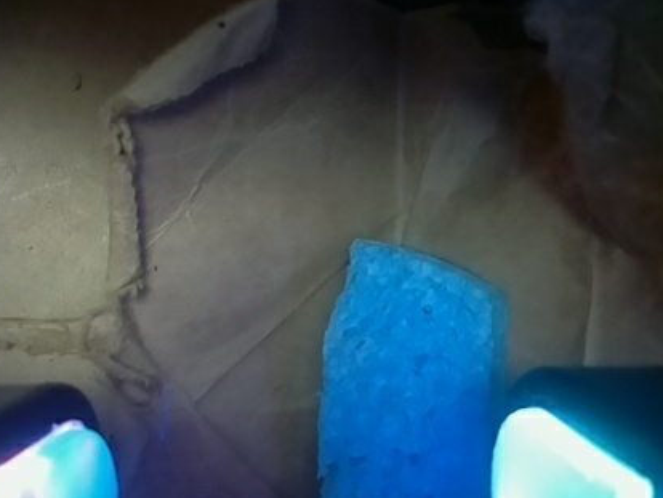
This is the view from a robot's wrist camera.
[request] Depth reading at the blue sponge at (409, 417)?
[reply] Roughly 8.0 centimeters.
[request] Work out how far the surface at (449, 495) is from the camera's viewpoint.
[reply] It's 7.9 centimeters away.
[request] Estimate the camera's range to the surface at (457, 82).
[reply] 9.5 centimeters or so.
[request] Quick one: depth of the surface at (585, 274)?
[reply] I'd say 9.3 centimeters.
[request] What's the distance to the surface at (473, 218) from the camera position?
[reply] 9.4 centimeters from the camera.
[request] Guess how far the surface at (76, 60) is from the lens.
[reply] Looks like 8.7 centimeters.
[request] How far away from the viewer does the surface at (306, 460) sit?
[reply] 9.4 centimeters.
